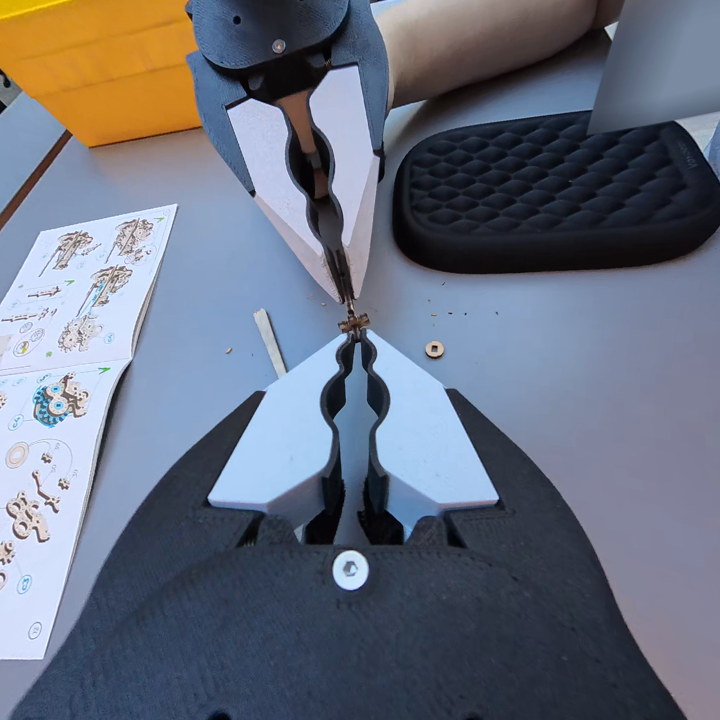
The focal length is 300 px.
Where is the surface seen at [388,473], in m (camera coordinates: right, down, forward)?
(0.007, 0.026, 0.070)

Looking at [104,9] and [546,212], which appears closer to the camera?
[546,212]

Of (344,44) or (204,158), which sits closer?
(344,44)

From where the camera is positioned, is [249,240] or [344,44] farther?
[249,240]

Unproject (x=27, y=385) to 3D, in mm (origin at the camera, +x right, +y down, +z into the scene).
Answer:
(-224, 17, 204)

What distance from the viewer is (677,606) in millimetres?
112

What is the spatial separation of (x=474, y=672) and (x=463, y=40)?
0.343 m

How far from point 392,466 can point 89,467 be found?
0.192m

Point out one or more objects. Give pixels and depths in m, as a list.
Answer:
- wooden washer [434, 349]: 0.172 m
- small pale wooden cog [353, 322]: 0.145 m
- yellow box [97, 70]: 0.273 m
- flat wooden strip [269, 341]: 0.188 m
- open instruction booklet [78, 311]: 0.228 m

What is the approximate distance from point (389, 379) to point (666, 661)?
14.0 cm

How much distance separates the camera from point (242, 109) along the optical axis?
0.462 feet

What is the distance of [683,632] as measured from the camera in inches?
4.28

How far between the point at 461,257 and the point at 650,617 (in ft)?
0.584

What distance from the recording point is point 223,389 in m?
0.183

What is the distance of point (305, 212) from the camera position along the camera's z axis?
0.461 feet

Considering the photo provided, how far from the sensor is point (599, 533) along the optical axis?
0.409 feet

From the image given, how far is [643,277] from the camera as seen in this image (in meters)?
0.169

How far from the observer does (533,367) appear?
0.158 metres
